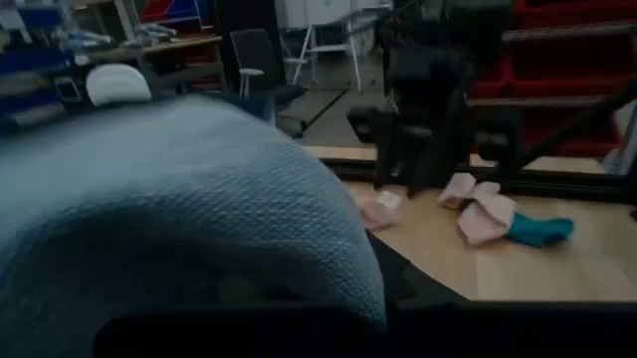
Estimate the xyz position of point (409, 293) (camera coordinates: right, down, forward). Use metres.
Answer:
(0.017, 0.022, 0.062)

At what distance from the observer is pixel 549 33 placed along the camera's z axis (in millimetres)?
1722

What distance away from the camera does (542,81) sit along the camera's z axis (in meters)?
1.80

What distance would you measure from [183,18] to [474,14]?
15.120 feet

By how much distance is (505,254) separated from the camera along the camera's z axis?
462 mm

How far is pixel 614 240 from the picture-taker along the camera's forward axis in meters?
0.47

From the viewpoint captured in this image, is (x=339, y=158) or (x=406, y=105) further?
(x=339, y=158)

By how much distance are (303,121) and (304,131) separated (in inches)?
7.50

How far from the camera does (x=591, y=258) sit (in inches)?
17.33

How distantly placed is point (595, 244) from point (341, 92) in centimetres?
428.8

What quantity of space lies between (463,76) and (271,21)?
3.70 metres

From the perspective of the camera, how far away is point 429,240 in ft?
1.66

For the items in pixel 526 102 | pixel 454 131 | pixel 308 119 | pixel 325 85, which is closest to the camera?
pixel 454 131

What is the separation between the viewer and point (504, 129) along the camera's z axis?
304 mm

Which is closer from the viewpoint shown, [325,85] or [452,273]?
[452,273]

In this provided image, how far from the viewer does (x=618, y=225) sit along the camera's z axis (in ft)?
1.64

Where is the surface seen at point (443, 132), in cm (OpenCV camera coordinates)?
(11.9, -4.8, 31.3)
